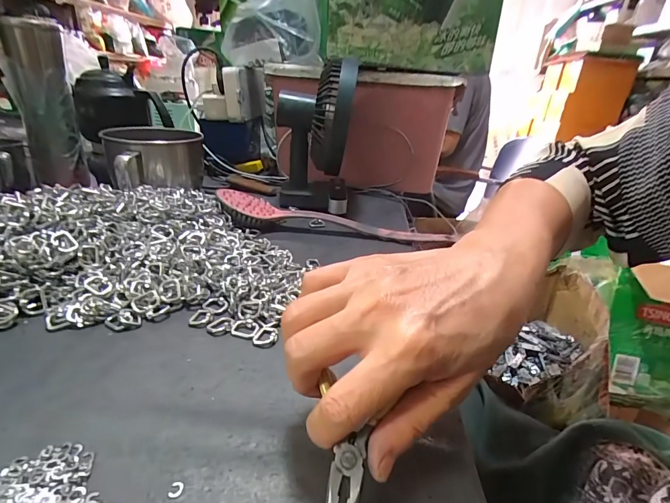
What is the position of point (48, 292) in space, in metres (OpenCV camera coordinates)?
(-0.246, 0.036, 0.336)

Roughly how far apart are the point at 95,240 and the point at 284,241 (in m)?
0.202

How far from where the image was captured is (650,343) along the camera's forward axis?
0.731m

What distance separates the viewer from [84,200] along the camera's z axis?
1.345 feet

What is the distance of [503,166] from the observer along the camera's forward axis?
161.0 centimetres

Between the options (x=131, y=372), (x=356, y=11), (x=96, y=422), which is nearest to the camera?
(x=96, y=422)

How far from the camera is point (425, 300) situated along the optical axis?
18.2 cm

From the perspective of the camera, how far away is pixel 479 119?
138.8 cm

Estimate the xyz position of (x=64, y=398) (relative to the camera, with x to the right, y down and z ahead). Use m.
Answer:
(-0.169, 0.092, 0.242)

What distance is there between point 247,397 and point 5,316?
0.707 feet

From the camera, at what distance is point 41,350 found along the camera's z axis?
11.21 inches

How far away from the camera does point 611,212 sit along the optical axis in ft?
0.965

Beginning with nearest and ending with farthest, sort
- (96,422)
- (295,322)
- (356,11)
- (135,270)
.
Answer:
(295,322) → (96,422) → (135,270) → (356,11)

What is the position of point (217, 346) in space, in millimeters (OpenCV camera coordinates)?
(-90, 73, 297)

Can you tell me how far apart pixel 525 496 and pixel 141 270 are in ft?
1.270

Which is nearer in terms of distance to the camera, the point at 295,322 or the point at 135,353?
the point at 295,322

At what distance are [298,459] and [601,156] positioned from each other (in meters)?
0.299

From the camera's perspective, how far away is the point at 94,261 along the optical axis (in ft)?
1.193

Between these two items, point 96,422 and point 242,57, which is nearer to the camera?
point 96,422

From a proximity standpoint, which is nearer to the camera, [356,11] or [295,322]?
[295,322]

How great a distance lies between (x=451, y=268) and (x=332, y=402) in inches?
3.56

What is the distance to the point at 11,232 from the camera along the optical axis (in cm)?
35.4

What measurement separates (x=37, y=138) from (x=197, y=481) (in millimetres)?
531
